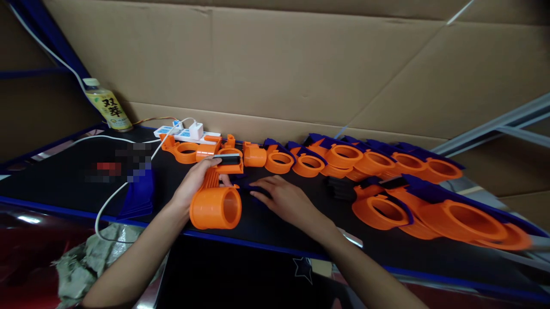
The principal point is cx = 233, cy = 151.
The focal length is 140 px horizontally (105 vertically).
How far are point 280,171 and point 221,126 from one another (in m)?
0.285

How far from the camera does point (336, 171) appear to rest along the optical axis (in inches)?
15.84

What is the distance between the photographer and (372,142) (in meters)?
0.419

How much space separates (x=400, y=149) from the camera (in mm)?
406

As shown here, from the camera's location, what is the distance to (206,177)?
9.52 inches

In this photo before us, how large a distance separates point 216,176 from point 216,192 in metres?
0.069

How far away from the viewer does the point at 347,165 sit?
0.387 m

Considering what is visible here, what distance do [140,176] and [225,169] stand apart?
0.784 feet

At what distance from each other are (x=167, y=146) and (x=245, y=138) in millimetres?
273

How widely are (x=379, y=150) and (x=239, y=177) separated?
0.418 metres

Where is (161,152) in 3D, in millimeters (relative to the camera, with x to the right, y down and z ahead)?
(-220, 5, 420)

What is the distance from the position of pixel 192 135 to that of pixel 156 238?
34.0 centimetres

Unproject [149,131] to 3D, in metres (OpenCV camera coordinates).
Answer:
(-0.316, -0.100, 0.519)

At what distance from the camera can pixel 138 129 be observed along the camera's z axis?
0.529 m

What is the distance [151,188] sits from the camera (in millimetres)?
297

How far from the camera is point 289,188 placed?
10.50 inches

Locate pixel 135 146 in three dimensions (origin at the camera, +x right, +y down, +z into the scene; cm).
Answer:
(-33.4, -2.2, 47.1)

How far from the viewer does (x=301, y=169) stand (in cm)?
39.6
